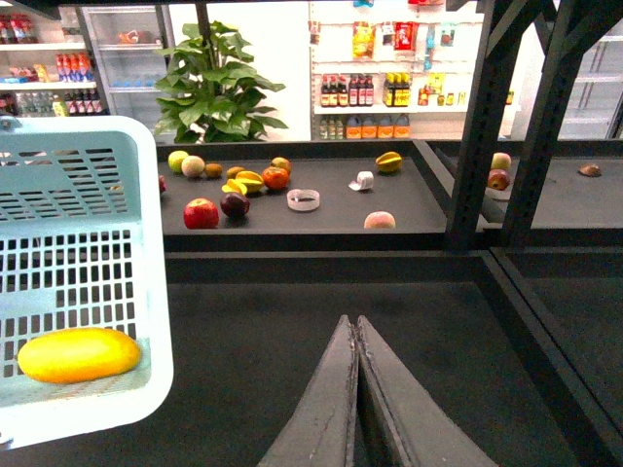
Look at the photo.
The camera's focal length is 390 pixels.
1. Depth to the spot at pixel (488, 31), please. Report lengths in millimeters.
about 623 mm
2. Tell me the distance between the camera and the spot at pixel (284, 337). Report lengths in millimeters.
about 717 mm
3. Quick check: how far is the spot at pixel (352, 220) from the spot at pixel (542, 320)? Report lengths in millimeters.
about 552 mm
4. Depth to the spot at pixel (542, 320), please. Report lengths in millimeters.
about 641 mm
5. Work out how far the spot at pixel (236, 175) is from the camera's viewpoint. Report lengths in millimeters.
about 1350 mm
